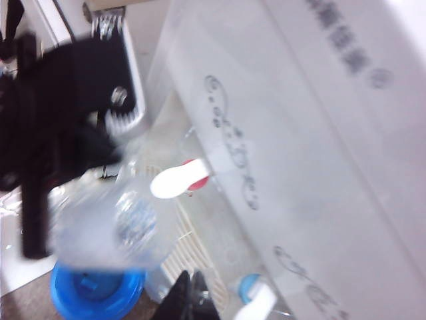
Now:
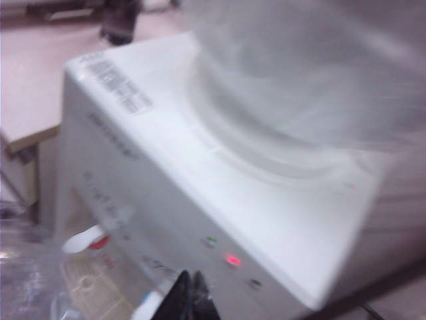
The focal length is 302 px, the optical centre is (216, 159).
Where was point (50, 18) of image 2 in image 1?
out of view
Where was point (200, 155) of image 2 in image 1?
out of view
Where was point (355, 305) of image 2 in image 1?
out of view
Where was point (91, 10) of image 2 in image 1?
out of view
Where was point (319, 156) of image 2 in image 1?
out of view
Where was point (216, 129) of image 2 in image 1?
out of view
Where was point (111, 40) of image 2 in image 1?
out of view
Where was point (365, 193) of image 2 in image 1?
out of view
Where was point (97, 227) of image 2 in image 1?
[199, 161]
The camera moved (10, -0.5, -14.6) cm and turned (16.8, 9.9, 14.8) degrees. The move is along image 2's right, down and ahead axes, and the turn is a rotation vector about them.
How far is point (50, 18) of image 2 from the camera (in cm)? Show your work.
Same point in image 1: out of view, so can't triangulate
Estimated depth ~ 61.7 cm
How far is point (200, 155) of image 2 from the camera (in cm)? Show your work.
Same point in image 1: out of view, so can't triangulate
Estimated depth ~ 26.3 cm
